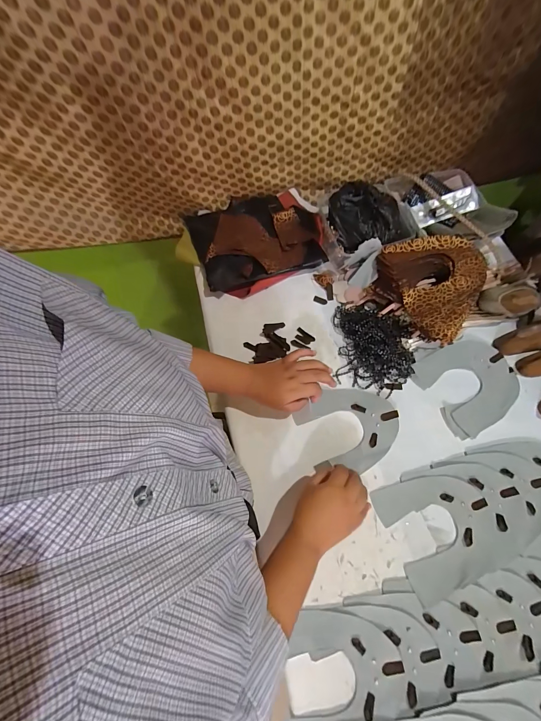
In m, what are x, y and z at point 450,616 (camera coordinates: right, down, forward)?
(0.243, 0.345, 0.400)

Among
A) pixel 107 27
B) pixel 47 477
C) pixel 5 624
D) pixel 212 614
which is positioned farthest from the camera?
pixel 107 27

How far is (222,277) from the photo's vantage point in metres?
0.584

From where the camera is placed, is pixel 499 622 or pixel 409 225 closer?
pixel 499 622

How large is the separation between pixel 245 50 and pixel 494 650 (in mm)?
902

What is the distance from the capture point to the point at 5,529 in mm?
126

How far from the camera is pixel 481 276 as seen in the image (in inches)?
21.14

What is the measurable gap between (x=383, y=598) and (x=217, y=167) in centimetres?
78.2

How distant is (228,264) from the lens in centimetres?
59.1

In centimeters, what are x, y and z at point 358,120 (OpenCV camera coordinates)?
(16.6, -45.3, 57.1)

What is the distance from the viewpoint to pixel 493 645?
391mm

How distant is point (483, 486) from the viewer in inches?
18.48

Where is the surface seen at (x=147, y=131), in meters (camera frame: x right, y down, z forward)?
(-0.208, -0.387, 0.509)

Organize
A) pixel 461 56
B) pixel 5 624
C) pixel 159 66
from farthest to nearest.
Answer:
pixel 461 56 → pixel 159 66 → pixel 5 624

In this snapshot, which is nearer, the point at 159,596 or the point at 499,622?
the point at 159,596

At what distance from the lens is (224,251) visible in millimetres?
612

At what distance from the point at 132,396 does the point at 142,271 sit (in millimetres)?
773

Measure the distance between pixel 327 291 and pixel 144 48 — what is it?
45.2cm

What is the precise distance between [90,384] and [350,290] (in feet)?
1.688

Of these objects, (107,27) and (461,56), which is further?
(461,56)

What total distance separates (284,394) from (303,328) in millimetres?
172

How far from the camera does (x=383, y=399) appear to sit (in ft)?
1.712

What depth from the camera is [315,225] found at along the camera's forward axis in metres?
0.637
